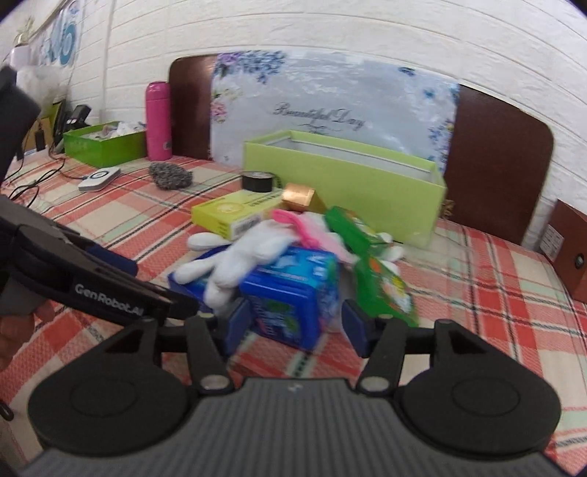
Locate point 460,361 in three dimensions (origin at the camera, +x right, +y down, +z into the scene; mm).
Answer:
(44, 33, 57)

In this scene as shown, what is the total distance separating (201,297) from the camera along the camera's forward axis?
206 mm

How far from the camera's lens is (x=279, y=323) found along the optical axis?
0.605ft

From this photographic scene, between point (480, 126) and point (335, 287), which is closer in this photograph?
point (335, 287)

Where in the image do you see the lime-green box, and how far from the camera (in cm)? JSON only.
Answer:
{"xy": [341, 184], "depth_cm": 33.8}

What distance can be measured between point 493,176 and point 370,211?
26.6 centimetres

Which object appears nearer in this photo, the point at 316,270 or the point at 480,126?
the point at 316,270

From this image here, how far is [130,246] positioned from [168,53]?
0.575 meters

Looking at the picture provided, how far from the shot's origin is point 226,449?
36mm

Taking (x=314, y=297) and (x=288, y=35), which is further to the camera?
(x=288, y=35)

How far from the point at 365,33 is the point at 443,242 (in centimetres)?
38.9

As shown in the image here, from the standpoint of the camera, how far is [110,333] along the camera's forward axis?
0.569 feet

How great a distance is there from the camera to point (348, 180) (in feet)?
1.091

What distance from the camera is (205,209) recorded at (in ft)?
0.935

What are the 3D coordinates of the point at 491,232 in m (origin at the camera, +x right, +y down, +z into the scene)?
(0.372, -0.009, 0.417)

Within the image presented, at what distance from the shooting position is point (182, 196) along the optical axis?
40.1 centimetres

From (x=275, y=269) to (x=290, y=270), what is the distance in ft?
0.035

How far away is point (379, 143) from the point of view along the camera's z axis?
44.3 cm

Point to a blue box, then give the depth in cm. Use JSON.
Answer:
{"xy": [294, 297], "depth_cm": 16.8}
